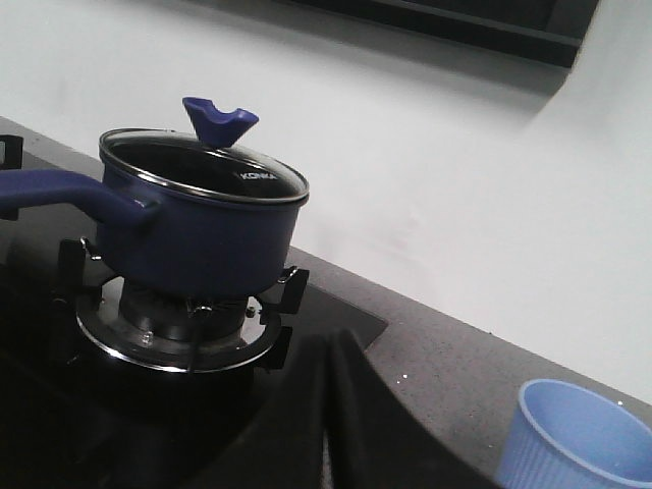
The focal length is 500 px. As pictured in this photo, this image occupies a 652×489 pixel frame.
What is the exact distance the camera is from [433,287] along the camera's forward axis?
637 mm

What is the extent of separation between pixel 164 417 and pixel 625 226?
0.486 meters

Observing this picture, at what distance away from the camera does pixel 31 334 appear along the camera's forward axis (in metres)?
0.387

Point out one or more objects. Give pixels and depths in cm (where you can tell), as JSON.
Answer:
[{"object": "pot", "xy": [203, 238], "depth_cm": 35.6}, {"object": "blue knob", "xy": [218, 118], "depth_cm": 39.2}, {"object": "glass lid", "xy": [203, 167]}, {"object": "pale blue ribbed cup", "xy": [577, 433], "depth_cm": 31.6}]

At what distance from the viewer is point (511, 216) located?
57.7cm

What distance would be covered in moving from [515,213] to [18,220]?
563mm

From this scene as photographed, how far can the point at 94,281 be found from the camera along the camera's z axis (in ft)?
1.443

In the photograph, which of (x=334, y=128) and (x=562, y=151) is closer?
(x=562, y=151)

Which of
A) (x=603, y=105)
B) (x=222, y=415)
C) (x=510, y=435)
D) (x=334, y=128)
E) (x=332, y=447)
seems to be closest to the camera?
(x=332, y=447)

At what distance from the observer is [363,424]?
0.068 metres

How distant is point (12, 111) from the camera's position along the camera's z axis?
3.015 feet

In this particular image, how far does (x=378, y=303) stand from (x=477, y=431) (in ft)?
0.687

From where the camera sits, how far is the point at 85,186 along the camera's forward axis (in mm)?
289

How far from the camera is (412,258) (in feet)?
2.098

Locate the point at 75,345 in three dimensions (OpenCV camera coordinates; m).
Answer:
(-0.196, 0.086, 0.388)

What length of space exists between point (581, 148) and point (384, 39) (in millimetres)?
253

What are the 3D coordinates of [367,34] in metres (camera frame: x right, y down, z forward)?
(0.045, -0.240, 0.603)
